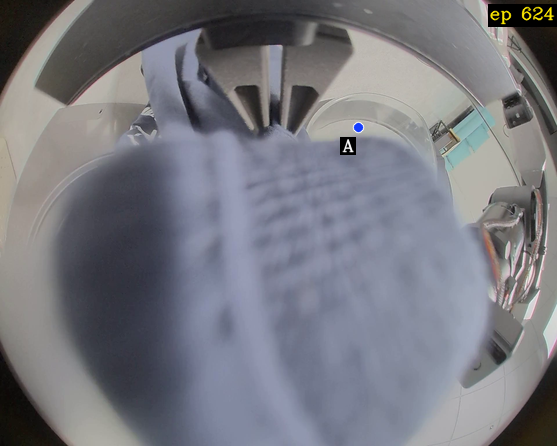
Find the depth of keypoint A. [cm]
29.0 cm.
